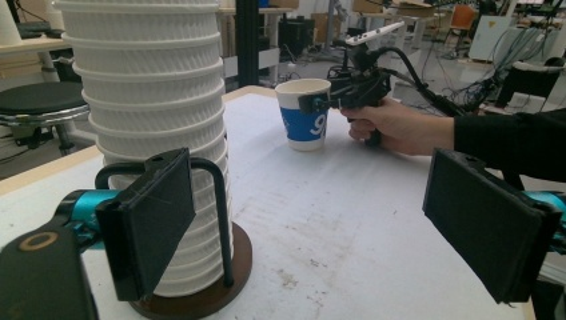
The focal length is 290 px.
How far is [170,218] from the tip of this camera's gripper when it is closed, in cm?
5.3

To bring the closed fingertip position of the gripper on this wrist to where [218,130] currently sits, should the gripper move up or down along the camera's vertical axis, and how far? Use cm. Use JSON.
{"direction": "up", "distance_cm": 2.6}

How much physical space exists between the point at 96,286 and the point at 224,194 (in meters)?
0.149

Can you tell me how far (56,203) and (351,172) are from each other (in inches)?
14.05

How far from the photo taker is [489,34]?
4083 millimetres

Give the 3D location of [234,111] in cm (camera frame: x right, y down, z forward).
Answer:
(-9.9, -9.8, 58.6)

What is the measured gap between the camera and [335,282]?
9.69 inches

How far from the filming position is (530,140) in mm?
351

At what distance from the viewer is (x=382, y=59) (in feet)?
1.270

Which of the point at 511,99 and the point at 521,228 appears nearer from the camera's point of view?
the point at 521,228

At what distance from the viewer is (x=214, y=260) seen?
0.216 metres

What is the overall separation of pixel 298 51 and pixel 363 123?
3.627 meters

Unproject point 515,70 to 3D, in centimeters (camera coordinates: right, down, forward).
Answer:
(176.7, -68.4, 218.2)

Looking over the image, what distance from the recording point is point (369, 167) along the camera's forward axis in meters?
0.414

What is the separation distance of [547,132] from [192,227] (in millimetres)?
413

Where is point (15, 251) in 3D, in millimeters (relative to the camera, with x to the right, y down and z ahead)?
(-52, 18, 56)

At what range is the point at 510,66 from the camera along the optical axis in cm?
240.7

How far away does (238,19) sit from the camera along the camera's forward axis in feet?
4.401

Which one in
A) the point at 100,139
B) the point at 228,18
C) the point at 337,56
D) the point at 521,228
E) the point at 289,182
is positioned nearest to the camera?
the point at 521,228

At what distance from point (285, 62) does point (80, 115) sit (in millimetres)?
3072

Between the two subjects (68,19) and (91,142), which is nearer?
(68,19)

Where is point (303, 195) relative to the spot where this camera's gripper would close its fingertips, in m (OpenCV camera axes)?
(0.015, 0.035, 0.238)

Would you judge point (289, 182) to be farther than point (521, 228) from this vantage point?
Yes

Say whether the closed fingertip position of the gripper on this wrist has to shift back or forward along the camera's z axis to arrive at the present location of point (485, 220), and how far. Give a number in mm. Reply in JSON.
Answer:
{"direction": "back", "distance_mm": 39}

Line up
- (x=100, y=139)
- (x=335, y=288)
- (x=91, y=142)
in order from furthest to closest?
1. (x=91, y=142)
2. (x=335, y=288)
3. (x=100, y=139)

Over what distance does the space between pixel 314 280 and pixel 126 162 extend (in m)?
0.176

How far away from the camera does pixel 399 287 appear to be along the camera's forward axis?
0.243 meters
